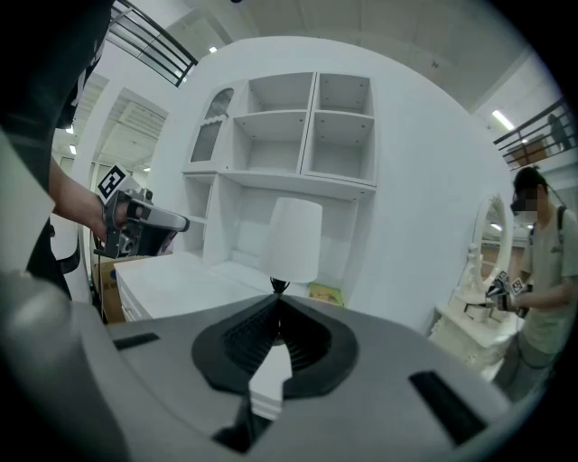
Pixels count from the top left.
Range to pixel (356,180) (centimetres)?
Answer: About 45.1 centimetres.
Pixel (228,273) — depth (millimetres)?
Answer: About 652 millimetres.
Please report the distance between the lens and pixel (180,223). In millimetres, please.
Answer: About 184 millimetres.
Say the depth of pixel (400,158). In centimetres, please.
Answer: About 57.7 centimetres.
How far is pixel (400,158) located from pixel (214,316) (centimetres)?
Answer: About 95.7 centimetres.
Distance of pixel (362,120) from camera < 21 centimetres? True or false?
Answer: False.
